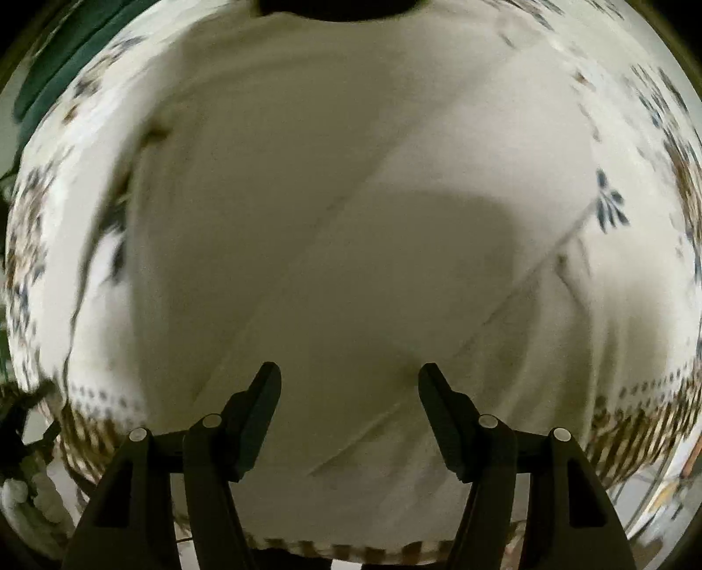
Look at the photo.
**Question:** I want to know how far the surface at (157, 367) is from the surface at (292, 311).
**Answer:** 9.6 centimeters

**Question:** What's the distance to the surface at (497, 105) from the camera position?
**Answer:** 12.1 centimeters

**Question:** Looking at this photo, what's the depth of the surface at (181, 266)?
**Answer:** 12.8 centimeters

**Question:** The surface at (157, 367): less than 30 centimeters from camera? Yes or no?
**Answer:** yes

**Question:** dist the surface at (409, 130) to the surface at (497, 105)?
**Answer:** 7.0 centimeters

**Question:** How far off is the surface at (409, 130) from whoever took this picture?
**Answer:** 12.4 centimeters

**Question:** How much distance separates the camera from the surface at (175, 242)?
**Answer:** 12.8 centimeters

